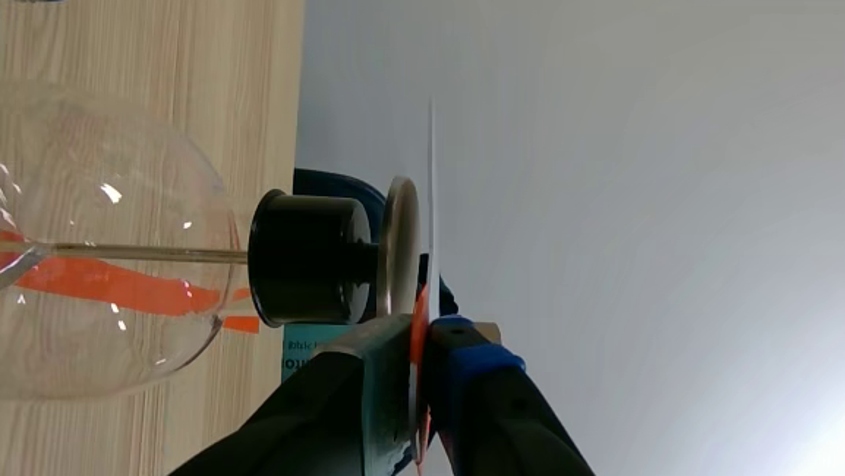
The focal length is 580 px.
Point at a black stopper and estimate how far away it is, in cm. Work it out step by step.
Pixel: (311, 251)
Opposite edges: (312, 196), (312, 322)
Span in the image = 322 - 196 = 126 px
Actual span ≈ 3.5 cm
Distance from the camera = focal length × actual span / span in the image = 580 × 3.5 / 126 = 16.1 cm
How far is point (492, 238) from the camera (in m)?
1.04
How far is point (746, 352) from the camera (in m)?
1.19
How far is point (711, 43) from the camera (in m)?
0.83
